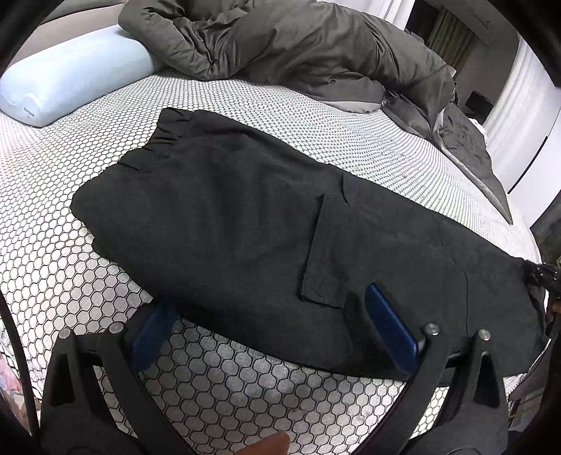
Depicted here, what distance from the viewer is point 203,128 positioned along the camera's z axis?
21.2cm

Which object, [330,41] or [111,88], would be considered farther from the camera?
[330,41]

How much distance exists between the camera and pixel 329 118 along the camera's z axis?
45.0 centimetres

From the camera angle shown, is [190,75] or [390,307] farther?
[190,75]

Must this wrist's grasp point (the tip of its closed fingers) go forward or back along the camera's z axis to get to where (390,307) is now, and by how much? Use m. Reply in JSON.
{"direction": "back", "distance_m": 0.043}

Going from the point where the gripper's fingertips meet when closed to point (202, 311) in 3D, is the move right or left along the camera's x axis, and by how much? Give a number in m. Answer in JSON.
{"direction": "left", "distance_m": 0.042}

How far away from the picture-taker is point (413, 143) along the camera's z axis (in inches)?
20.18

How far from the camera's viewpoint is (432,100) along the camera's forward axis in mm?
544

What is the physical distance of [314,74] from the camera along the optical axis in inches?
18.89

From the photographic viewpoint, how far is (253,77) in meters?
0.486

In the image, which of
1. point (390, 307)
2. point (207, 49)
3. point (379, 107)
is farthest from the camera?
point (379, 107)

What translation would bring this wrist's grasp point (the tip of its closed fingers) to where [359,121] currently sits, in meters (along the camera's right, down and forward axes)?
(0.223, -0.304, 0.365)

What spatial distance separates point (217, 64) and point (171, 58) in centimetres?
13.0

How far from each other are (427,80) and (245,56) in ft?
2.144

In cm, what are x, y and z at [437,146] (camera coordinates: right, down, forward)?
(59.1, -28.1, 58.9)

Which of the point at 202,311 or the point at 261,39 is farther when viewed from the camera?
the point at 261,39

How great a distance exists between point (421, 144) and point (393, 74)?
0.284m

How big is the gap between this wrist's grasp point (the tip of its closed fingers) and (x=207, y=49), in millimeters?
600

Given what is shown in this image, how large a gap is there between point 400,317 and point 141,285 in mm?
149

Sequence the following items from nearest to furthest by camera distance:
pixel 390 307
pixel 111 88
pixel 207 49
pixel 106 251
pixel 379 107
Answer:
pixel 390 307
pixel 106 251
pixel 111 88
pixel 207 49
pixel 379 107

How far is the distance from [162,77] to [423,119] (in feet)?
2.751

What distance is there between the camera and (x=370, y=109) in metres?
0.563

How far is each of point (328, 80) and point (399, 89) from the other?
34.3cm

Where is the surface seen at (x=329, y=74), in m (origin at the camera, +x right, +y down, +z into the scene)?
(0.153, -0.417, 0.485)

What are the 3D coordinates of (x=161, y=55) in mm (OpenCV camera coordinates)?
(-299, -446, 382)

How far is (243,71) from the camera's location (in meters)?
0.481

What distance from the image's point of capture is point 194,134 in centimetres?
20.9
